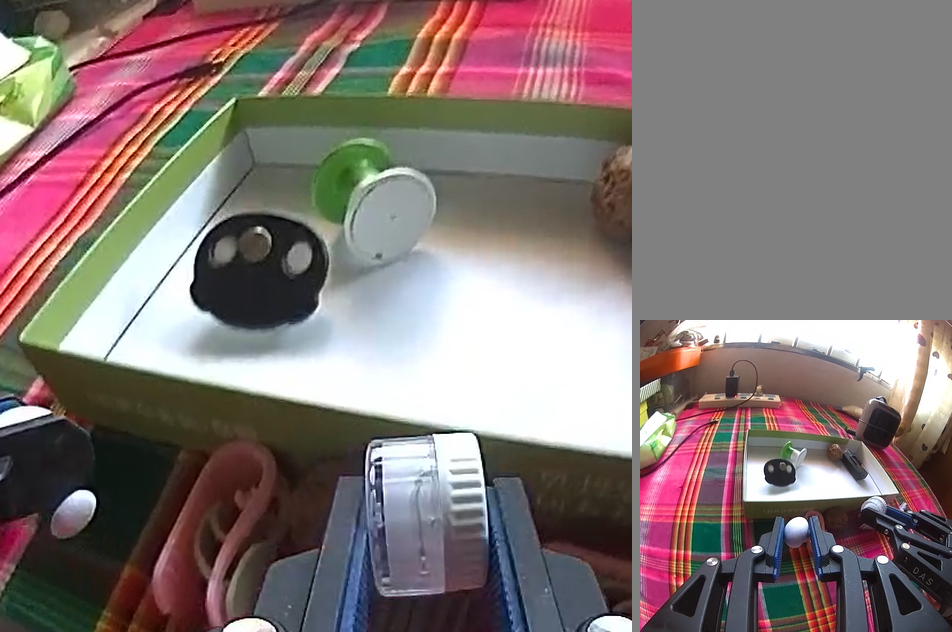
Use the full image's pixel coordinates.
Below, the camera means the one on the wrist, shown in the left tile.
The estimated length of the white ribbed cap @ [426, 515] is 26 mm.
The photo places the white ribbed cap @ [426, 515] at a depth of 105 mm.
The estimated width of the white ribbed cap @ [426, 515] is 18 mm.
